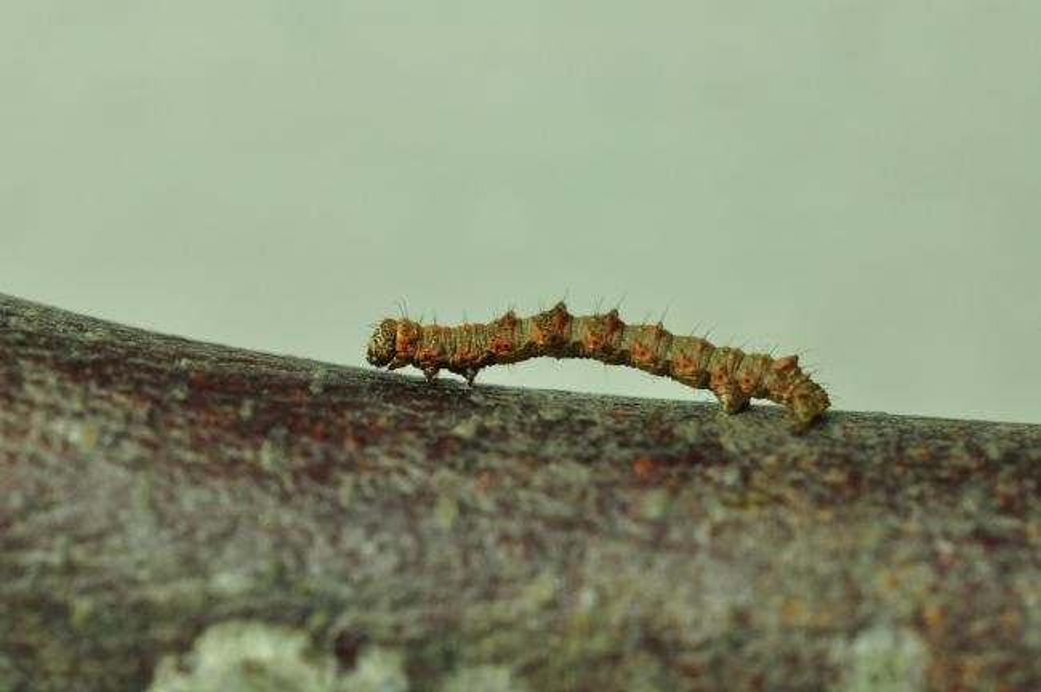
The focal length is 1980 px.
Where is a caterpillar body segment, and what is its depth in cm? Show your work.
Pixel: (604, 348)
Opposite edges: (377, 329), (825, 393)
Span in the image = sqrt((825 - 377)^2 + (393 - 329)^2) = 453 px
Physical span: about 2.4 cm
Distance = focal length * physical span / span in the image = 1980 * 2.4 / 453 = 10.5 cm
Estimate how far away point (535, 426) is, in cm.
8.0
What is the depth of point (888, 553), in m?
0.075
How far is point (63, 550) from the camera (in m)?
0.073
